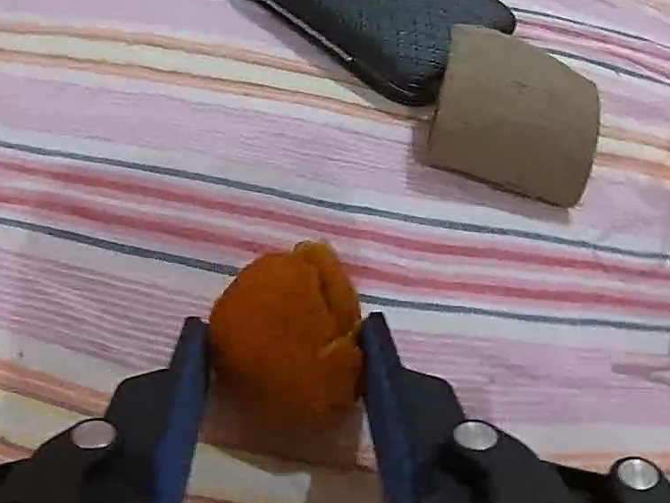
The answer for where the orange peel @ (289, 340) is vertically in the image relative to the pink striped bed cover @ (15, 130) is down.
toward the pink striped bed cover @ (15, 130), the camera-relative depth direction for the orange peel @ (289, 340): farther
Carrying the pink striped bed cover @ (15, 130) to the orange peel @ (289, 340) means a horizontal move to the right in the frame.
